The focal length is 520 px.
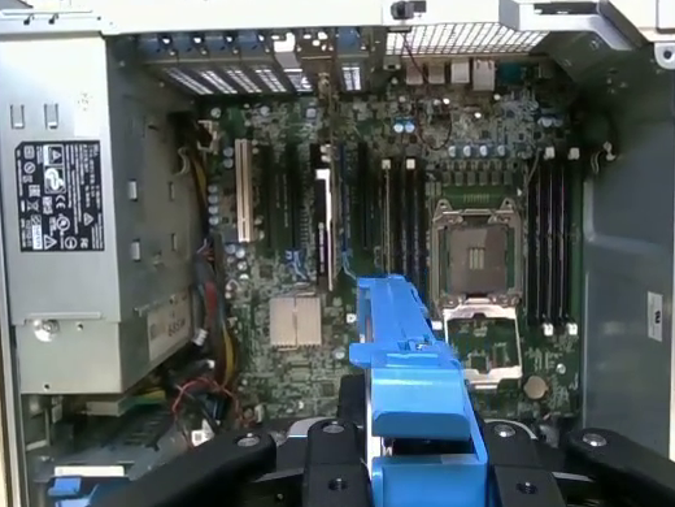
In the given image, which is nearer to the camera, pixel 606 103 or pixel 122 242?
pixel 122 242

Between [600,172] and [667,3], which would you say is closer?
[667,3]

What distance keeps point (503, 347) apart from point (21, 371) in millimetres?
358

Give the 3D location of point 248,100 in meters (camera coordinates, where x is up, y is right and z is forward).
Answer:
(0.131, -0.076, 0.441)

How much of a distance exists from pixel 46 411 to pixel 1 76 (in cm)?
20.9

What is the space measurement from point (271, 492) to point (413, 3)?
262 millimetres

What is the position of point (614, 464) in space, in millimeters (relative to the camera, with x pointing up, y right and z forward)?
(-43, 56, 101)

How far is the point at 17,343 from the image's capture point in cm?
31.5

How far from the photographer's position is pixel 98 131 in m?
0.30

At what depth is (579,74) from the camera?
37.6 centimetres

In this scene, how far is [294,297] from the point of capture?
17.78 inches

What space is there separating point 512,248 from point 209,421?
289 millimetres

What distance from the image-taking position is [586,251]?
43.2cm

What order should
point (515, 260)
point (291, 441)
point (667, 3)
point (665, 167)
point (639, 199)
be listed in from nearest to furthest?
1. point (291, 441)
2. point (667, 3)
3. point (665, 167)
4. point (639, 199)
5. point (515, 260)

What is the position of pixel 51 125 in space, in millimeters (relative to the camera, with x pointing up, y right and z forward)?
(75, -166, 302)

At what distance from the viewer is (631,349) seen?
359mm

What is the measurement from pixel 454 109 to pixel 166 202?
0.803 feet

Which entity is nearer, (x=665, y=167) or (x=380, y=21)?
(x=380, y=21)

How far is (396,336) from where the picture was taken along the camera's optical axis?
15.1 centimetres

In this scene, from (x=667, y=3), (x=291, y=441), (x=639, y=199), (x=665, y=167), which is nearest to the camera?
(x=291, y=441)

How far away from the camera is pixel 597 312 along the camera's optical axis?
41.3 cm

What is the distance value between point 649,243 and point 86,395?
40.4 centimetres

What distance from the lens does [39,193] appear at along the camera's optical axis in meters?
0.31
